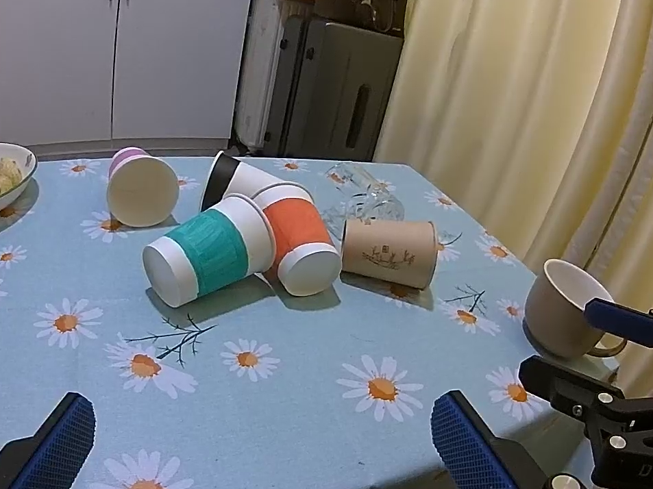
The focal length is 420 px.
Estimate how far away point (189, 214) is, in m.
0.46
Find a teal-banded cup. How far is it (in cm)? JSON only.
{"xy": [206, 252], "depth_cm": 32.0}
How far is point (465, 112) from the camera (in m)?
1.08
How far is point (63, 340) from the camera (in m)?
0.29
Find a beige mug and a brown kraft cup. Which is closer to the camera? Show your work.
Beige mug: pixel (565, 314), depth ~ 32.9 cm
Brown kraft cup: pixel (388, 252), depth ~ 38.2 cm
Compare the depths: 32.9 < 38.2
Answer: beige mug
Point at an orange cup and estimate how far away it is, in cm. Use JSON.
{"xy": [300, 244], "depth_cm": 35.1}
